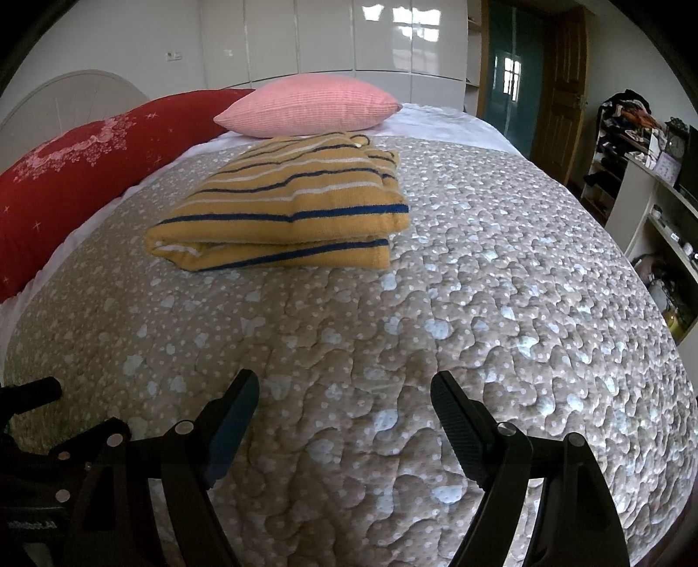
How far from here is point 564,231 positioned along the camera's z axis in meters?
0.233

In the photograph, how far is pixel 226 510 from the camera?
86mm

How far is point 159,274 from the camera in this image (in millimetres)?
204

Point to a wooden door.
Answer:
(562, 87)

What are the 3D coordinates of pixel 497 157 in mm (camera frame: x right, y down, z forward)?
(314, -296, 431)

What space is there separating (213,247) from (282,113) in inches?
18.07

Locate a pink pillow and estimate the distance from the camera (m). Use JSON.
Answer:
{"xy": [309, 104], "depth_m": 0.456}

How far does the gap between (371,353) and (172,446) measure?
0.362 feet

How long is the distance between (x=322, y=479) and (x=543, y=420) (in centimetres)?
11.6

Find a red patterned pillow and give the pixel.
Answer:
(87, 175)

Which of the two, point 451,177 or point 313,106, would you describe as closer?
point 451,177

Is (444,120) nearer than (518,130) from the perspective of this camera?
Yes

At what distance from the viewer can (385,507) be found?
90 millimetres

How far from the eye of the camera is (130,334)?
0.154m

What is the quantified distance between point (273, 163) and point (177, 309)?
5.94 inches

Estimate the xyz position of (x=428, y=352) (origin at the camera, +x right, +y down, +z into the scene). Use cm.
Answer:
(4.7, 2.9, 14.4)

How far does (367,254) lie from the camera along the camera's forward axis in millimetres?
179

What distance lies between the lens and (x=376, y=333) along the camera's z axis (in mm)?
155

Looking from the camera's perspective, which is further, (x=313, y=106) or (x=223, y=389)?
(x=313, y=106)

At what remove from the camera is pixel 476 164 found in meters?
0.380

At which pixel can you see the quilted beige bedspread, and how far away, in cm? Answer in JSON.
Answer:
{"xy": [480, 305], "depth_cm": 16.2}
